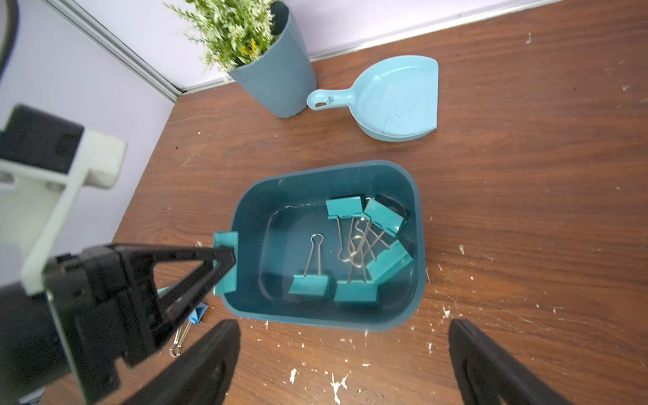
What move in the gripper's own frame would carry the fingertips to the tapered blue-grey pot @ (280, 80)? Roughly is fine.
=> left 84 mm; up 89 mm; forward 344 mm
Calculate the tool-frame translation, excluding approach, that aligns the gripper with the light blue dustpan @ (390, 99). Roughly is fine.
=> right 92 mm; up 64 mm
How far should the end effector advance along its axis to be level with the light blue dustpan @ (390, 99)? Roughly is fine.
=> 333 mm
